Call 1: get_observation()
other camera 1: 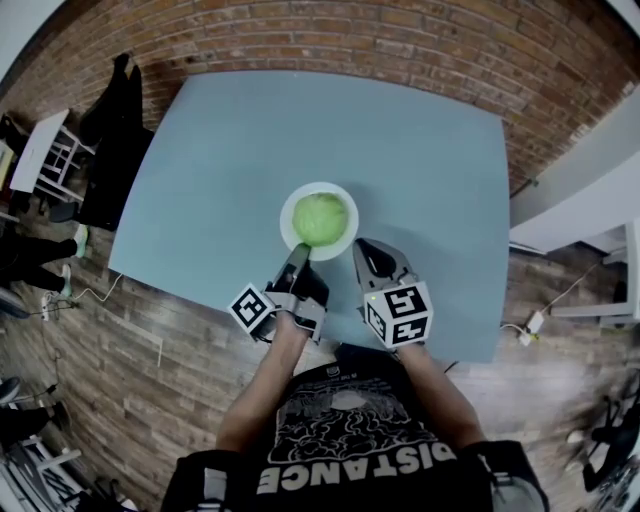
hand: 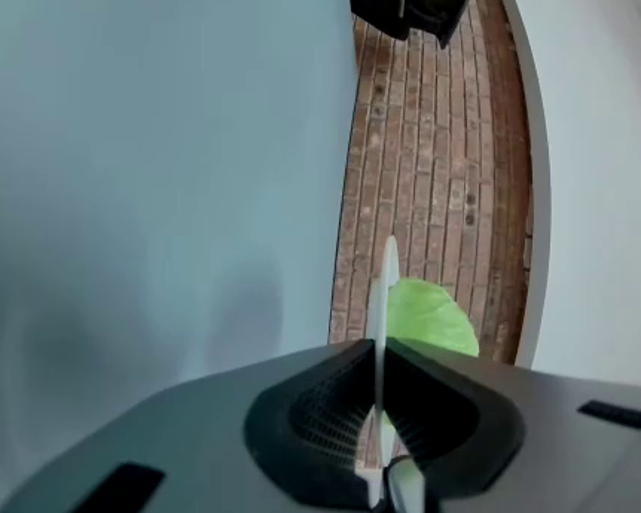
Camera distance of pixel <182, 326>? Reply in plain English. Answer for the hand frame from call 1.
It's 15.9 cm away.
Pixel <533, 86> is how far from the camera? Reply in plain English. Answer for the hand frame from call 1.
Its depth is about 42.0 cm.
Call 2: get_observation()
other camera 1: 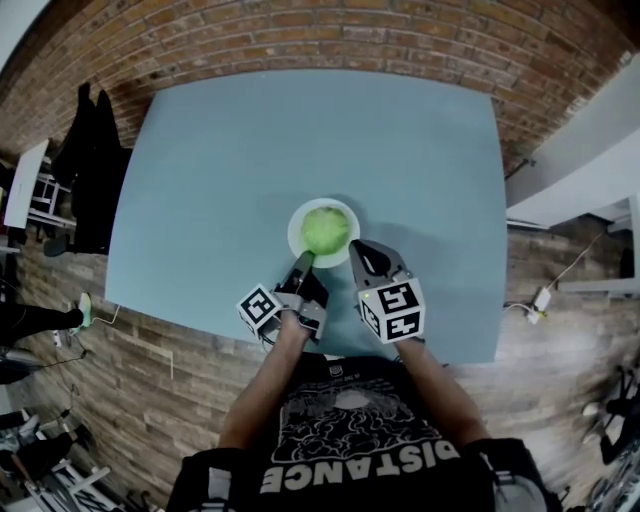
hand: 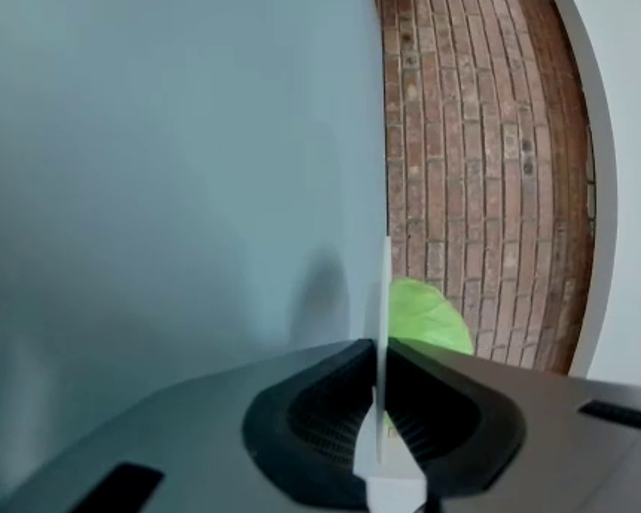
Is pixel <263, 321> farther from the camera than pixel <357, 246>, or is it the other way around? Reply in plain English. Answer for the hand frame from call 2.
My answer is pixel <357, 246>.
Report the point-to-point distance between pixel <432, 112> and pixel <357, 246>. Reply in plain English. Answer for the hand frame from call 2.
It comes to 49.7 cm.
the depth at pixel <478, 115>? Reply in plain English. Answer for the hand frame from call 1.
Roughly 56.5 cm from the viewpoint.
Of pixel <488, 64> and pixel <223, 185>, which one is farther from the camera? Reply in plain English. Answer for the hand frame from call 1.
Pixel <488, 64>, by depth.
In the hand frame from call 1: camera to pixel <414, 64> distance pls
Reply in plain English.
60.5 cm from the camera.
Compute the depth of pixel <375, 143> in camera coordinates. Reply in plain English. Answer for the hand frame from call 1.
Approximately 65.5 cm.
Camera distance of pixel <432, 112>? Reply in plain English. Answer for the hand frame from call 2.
It's 49.8 cm away.
